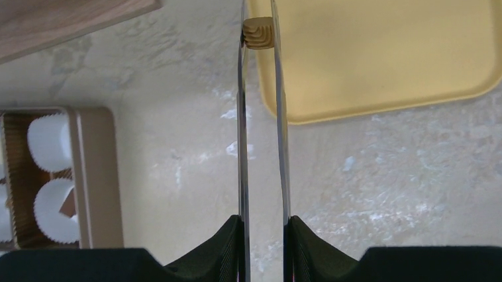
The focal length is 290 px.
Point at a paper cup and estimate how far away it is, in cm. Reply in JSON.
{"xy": [57, 226], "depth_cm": 33.7}
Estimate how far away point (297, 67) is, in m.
0.289
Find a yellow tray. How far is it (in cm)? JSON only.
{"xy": [391, 47], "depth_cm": 27.1}
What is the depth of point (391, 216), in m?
0.289
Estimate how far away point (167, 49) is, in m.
0.314
